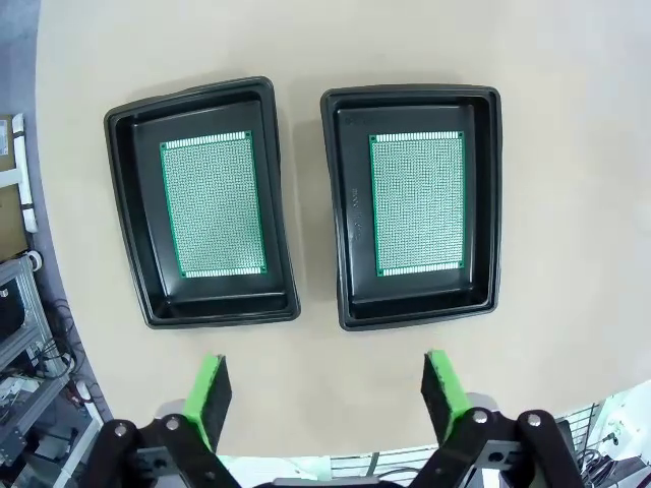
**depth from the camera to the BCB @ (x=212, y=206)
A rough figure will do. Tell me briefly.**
Approximately 295 mm.

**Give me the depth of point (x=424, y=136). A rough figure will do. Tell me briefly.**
Roughly 280 mm from the viewpoint.

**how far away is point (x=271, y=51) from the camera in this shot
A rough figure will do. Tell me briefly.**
About 259 mm from the camera.

